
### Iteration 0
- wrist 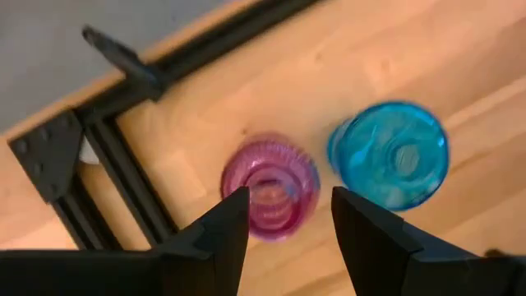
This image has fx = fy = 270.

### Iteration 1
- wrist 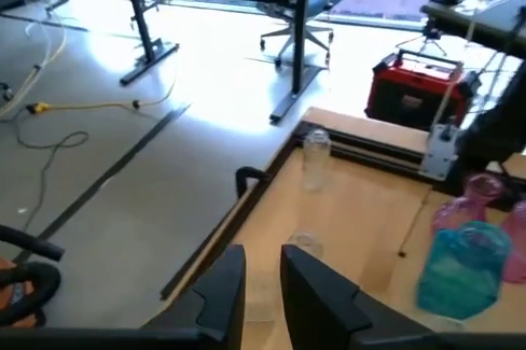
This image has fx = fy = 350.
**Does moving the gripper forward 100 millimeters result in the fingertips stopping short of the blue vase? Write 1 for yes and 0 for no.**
1

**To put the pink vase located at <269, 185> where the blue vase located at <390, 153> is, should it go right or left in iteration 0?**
Right.

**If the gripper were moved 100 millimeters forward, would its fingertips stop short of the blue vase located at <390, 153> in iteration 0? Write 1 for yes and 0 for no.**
0

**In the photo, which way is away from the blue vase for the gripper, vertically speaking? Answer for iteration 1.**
Up.

